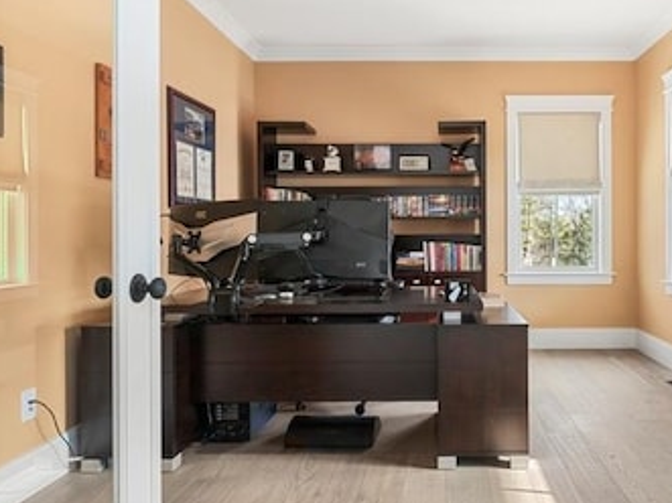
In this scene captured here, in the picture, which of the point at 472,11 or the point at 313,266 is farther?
the point at 472,11

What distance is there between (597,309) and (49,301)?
14.3ft

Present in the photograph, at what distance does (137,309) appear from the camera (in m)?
1.42

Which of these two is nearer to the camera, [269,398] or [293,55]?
[269,398]

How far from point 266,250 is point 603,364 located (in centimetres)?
286

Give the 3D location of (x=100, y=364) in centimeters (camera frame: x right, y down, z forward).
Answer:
(-51, 25, 144)

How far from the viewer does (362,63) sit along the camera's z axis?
502cm

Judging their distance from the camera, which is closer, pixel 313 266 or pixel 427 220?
pixel 313 266

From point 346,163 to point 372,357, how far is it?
8.51 feet

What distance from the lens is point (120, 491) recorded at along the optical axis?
1387mm

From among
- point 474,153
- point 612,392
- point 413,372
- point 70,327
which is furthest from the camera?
point 474,153

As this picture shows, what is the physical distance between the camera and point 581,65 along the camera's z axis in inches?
185

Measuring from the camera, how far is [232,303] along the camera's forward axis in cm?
302

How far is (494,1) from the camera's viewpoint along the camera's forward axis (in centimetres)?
383

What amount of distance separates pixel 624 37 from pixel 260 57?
3076mm

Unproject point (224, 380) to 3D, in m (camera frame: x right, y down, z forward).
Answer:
(-0.49, 0.60, 2.85)

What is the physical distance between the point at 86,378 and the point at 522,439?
177 centimetres

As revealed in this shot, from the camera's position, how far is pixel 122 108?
1.37 m

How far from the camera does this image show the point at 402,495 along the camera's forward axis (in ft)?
7.57

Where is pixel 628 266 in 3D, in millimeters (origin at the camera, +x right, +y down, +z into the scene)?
(2561, 138, 4683)

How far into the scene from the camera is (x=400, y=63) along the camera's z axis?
16.2 feet

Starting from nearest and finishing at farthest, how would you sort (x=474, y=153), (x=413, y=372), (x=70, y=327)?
(x=70, y=327) < (x=413, y=372) < (x=474, y=153)

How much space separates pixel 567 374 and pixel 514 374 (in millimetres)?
1813
